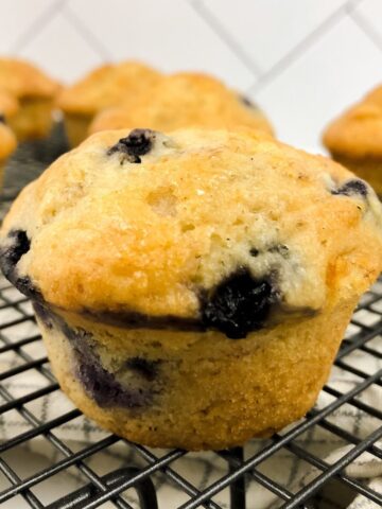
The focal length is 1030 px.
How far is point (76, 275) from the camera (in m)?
0.214
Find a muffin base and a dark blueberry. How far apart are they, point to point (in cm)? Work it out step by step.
Muffin base: at (207, 380), depth: about 22.3 cm
Dark blueberry: at (239, 304), depth: about 21.2 cm
Gap across the image: about 1.8 cm
Depth gap = 22.3 - 21.2 = 1.1 cm
Distance = sqrt(gap across the image^2 + depth gap^2) = sqrt(1.8^2 + 1.1^2) = 2.1 cm
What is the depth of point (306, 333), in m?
0.225
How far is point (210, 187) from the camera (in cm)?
22.1
